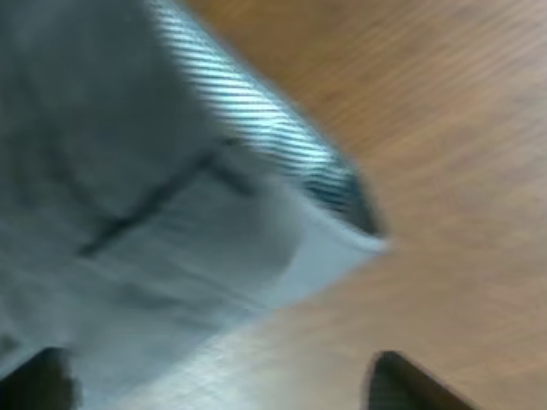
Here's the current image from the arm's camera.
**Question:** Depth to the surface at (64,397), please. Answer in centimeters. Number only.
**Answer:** 9.4

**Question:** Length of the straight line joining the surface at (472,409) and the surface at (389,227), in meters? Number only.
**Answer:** 0.084

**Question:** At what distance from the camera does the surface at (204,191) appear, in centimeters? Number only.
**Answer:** 15.6

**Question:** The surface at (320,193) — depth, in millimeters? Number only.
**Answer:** 152

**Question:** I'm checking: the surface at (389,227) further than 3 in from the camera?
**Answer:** yes

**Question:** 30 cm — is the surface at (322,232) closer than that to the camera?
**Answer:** yes

